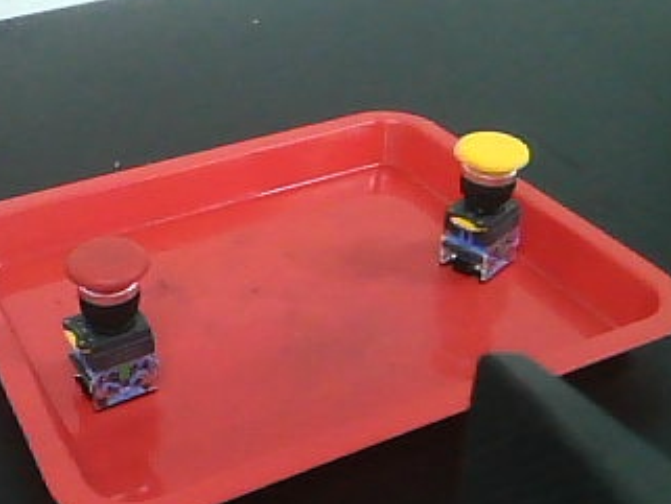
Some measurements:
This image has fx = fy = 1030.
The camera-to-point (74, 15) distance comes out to 0.918 m.
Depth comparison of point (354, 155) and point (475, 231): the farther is point (354, 155).
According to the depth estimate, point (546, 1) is 0.981 m from the camera.
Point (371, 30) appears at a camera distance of 0.909 m.
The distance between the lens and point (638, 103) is 0.804 m.
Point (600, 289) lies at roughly 0.578 m from the camera.
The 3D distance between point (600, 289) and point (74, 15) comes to 0.559 m.
